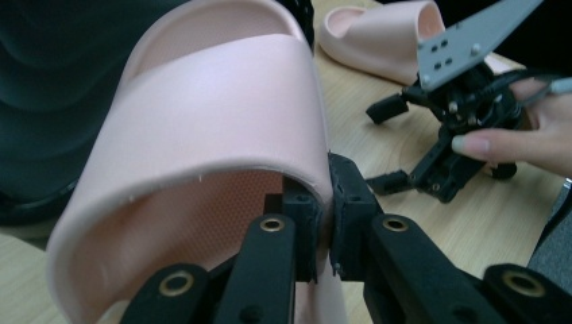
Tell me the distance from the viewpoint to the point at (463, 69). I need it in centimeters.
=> 20.3
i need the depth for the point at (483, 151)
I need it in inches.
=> 8.6
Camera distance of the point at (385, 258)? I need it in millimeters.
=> 64
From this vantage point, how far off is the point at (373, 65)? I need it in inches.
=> 14.5
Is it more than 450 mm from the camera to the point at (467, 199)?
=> no
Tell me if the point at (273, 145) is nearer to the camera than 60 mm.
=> no
